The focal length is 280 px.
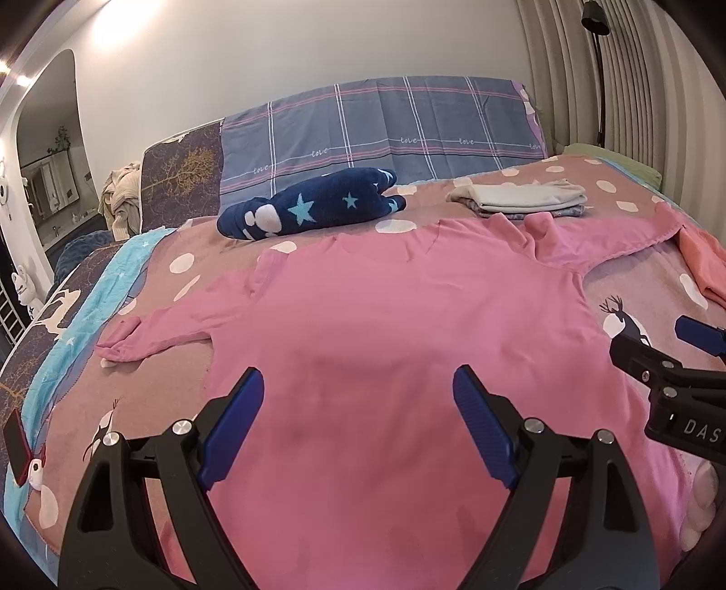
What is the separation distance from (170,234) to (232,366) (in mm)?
613

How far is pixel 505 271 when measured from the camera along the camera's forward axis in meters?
0.296

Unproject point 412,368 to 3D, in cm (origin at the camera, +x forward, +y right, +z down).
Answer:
(21.2, 4.1, 5.7)

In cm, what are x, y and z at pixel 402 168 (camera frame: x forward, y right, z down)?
(96.9, 16.1, -47.5)

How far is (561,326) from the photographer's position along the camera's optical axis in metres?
0.210

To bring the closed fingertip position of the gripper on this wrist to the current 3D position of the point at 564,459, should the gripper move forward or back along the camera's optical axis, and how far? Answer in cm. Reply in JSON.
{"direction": "back", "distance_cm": 7.7}

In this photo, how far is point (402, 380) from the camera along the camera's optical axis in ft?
0.669

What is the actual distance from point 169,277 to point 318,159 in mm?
717

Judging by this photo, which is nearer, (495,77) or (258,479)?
(258,479)

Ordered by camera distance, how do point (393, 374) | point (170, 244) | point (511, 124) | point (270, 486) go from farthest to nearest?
point (511, 124) → point (170, 244) → point (393, 374) → point (270, 486)

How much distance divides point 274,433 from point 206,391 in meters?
0.089

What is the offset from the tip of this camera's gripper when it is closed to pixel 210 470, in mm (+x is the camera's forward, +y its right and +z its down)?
(-72, -41, 14)

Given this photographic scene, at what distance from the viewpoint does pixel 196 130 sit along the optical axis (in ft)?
3.228

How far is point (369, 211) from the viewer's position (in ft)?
1.494

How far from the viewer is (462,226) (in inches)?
15.77

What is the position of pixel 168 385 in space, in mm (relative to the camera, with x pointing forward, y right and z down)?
(235, -203, 96)

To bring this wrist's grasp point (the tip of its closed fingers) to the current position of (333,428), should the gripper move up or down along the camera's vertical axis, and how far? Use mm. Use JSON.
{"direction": "down", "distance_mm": 59}

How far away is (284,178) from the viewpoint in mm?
993

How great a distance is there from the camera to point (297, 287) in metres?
0.341

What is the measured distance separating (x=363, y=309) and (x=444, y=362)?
105 millimetres

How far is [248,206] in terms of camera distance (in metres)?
0.517

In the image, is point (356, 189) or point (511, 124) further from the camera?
point (511, 124)

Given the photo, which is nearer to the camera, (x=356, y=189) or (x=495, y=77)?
(x=356, y=189)

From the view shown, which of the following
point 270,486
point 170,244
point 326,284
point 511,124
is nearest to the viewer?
point 270,486

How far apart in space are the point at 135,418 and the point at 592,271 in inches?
21.86

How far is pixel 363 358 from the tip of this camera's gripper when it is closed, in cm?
10.1

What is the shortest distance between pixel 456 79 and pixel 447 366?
135.0 centimetres
